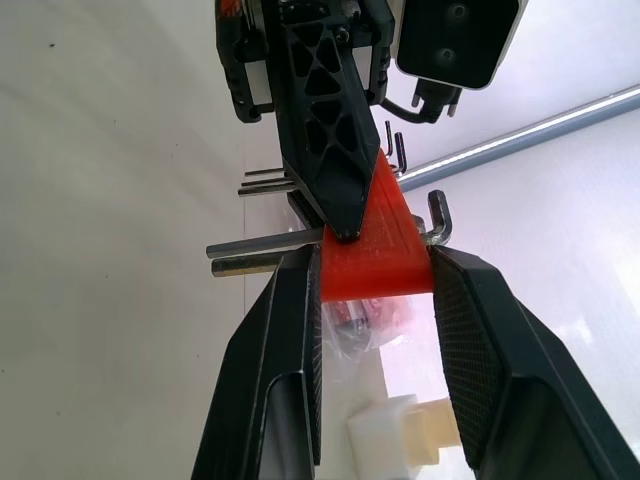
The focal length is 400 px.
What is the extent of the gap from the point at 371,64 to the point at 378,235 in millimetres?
72

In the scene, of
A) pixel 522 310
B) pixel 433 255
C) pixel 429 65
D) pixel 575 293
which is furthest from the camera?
pixel 575 293

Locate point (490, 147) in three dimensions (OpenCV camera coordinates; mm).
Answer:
(384, -203, 864)

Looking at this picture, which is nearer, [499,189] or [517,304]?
[517,304]

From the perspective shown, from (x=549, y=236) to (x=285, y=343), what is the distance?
0.834m

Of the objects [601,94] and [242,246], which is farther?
[601,94]

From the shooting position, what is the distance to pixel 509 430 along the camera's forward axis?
6.2cm

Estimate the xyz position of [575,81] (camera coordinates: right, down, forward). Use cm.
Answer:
(54.5, -33.3, 82.0)

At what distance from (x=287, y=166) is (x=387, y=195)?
30 millimetres

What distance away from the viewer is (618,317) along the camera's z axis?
663 mm

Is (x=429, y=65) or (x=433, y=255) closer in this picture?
(x=433, y=255)

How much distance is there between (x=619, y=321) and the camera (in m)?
0.660

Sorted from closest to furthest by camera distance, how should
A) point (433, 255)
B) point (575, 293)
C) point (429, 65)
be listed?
point (433, 255) → point (429, 65) → point (575, 293)

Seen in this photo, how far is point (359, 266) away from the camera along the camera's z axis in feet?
0.321

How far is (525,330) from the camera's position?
0.064 metres

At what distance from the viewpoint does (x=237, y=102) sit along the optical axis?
136 millimetres

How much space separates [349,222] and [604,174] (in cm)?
86.2

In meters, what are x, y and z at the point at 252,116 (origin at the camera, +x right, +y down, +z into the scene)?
(-0.023, -0.044, 0.141)

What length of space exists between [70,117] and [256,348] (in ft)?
0.750

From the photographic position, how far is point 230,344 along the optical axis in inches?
2.61

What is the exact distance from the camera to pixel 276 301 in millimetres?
72

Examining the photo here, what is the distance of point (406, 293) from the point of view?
97 millimetres
